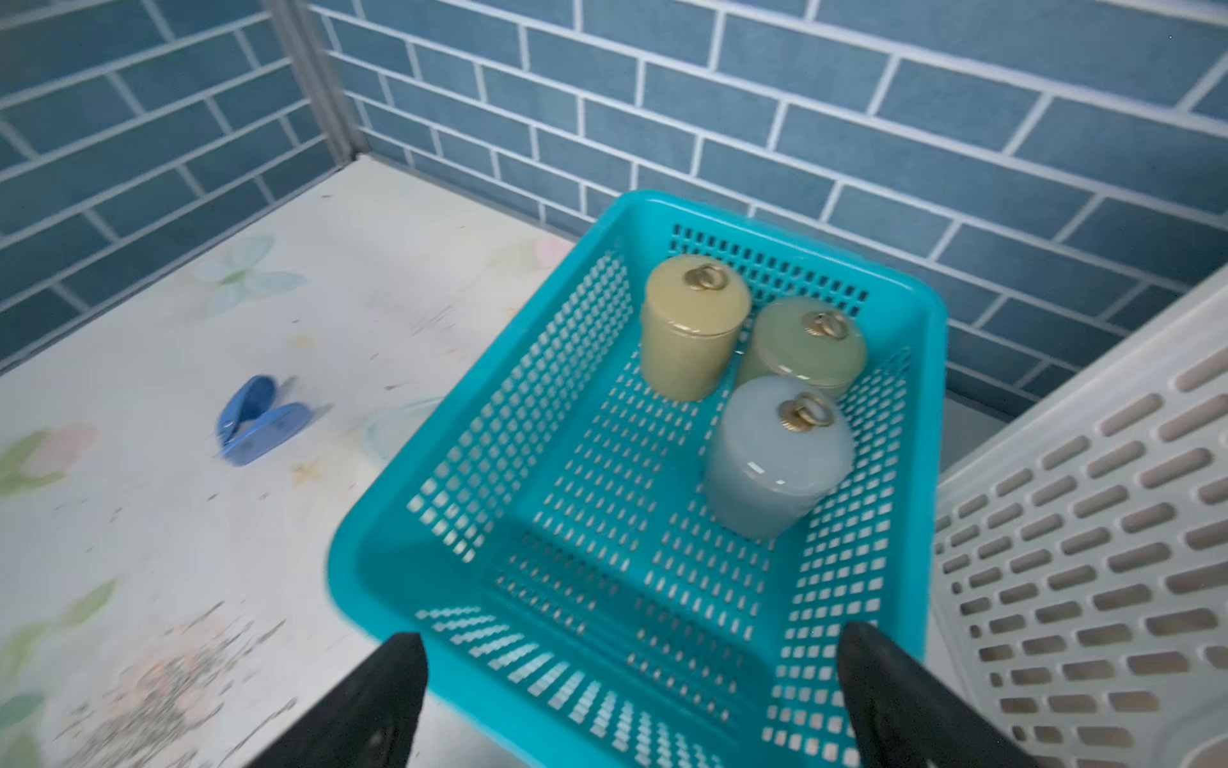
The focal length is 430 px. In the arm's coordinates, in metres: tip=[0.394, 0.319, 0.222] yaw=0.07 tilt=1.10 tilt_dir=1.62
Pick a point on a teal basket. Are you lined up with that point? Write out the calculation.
Teal basket: at (629, 635)
Going straight down, the gripper lands at: (603, 697)
Error right in the picture ≈ 0.016 m
Error up in the picture ≈ 0.034 m
Picture right, in the arm's axes = (cos(yaw), sin(yaw)) = (cos(0.07), sin(0.07)) = (0.998, 0.070)
Picture up, in the arm's axes = (-sin(yaw), cos(yaw)) = (-0.070, 0.998)
Move = error right × picture right + error up × picture up = 0.016 × (0.998, 0.070) + 0.034 × (-0.070, 0.998) = (0.014, 0.035) m
Goal = tip + move = (0.394, 0.319) + (0.014, 0.035) = (0.408, 0.354) m
Length of the move = √(0.014² + 0.035²) = 0.038 m
Lined up (within 0.02 m)? 0.038 ≥ 0.02, so no
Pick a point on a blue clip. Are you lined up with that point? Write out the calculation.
Blue clip: at (279, 422)
Going straight down, the gripper lands at: (603, 697)
Error right in the picture ≈ -0.261 m
Error up in the picture ≈ 0.166 m
Picture right, in the arm's axes = (cos(yaw), sin(yaw)) = (cos(0.07), sin(0.07)) = (0.998, 0.070)
Picture up, in the arm's axes = (-sin(yaw), cos(yaw)) = (-0.070, 0.998)
Move = error right × picture right + error up × picture up = -0.261 × (0.998, 0.070) + 0.166 × (-0.070, 0.998) = (-0.272, 0.147) m
Goal = tip + move = (0.394, 0.319) + (-0.272, 0.147) = (0.122, 0.466) m
Length of the move = √((-0.272)² + 0.147²) = 0.309 m
Lined up (within 0.02 m)? 0.309 ≥ 0.02, so no
